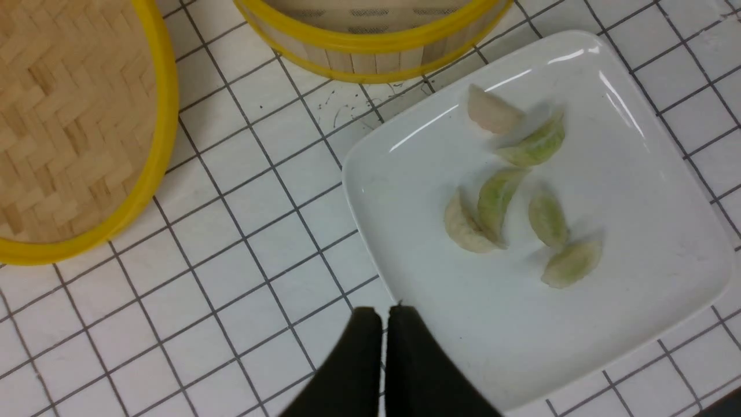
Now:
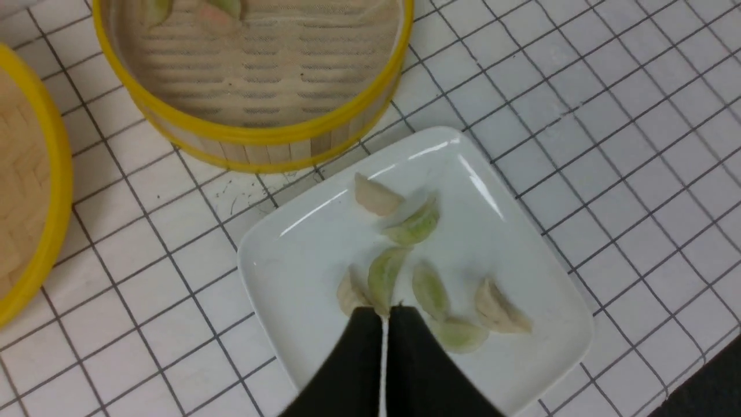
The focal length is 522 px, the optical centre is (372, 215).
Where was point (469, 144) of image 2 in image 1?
[606, 52]
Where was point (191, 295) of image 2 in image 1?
[295, 209]
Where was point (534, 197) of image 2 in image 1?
[678, 115]
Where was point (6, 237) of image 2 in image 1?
[118, 145]
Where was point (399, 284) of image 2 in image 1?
[512, 210]
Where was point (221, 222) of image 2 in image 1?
[324, 136]
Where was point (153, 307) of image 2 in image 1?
[259, 220]
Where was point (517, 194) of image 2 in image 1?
[658, 111]
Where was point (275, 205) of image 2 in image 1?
[380, 119]
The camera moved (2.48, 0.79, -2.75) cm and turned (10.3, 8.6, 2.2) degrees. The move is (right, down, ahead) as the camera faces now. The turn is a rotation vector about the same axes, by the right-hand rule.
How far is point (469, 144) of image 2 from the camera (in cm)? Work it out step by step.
In image 1: (606, 52)
Lens distortion: small
With the camera's turn undone = (606, 52) rotated by (-10.3, -8.6, -2.2) degrees = (506, 150)
Parallax in x = 506 - 469 = 37 px
Pixels from centre = 506 - 372 = 134 px
Depth = (focal length * move right - pixels from centre * move ahead) / parallax = (522 * 2.48 - 134 * (-2.75)) / 37 = (1294.56 - (-368.5)) / 37 = 1663.06 / 37 = 44.9 cm
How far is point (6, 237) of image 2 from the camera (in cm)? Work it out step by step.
In image 1: (118, 145)
Lens distortion: small
With the camera's turn undone = (118, 145) rotated by (-10.3, -8.6, -2.2) degrees = (14, 250)
Parallax in y = 250 - 237 = 13 px
Pixels from centre = 250 - 215 = 35 px
Depth = (focal length * move down - pixels from centre * move ahead) / parallax = (522 * 0.79 - 35 * (-2.75)) / 13 = (412.38 - (-96.25)) / 13 = 508.63 / 13 = 39.1 cm
